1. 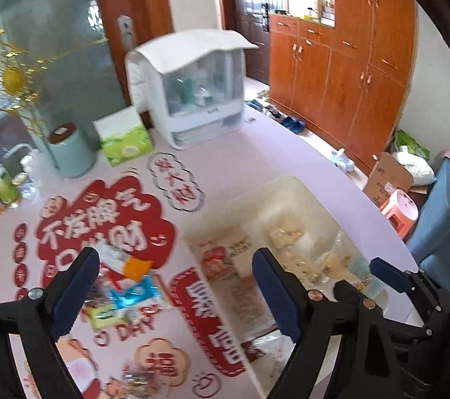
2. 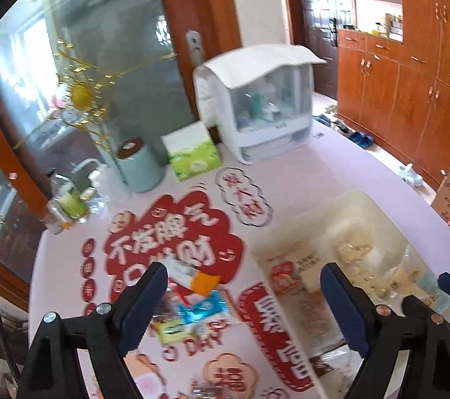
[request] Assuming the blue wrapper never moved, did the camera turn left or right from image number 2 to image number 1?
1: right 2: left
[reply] 1
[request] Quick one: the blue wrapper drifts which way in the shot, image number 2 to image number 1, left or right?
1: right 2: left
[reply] 2
